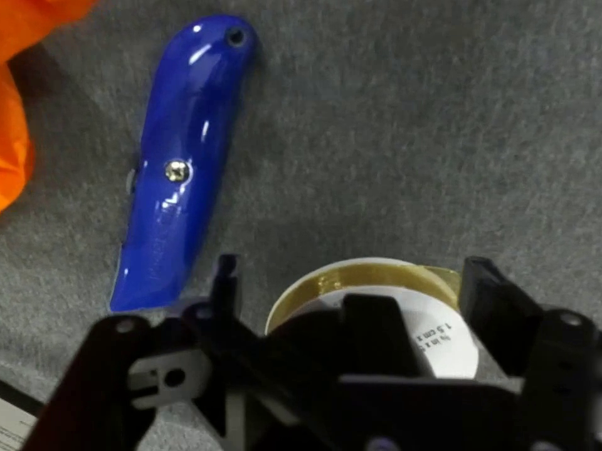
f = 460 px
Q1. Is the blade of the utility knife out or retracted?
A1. Retracted, none showing

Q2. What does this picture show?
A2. A robot's dark gripper is over a roll of tape on a grey surface, with a blue utility knife nearby and something bright orange at the edge.

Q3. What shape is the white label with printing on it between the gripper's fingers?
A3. It is round, like a flat disc.

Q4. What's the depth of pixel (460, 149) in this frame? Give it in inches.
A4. 7.5

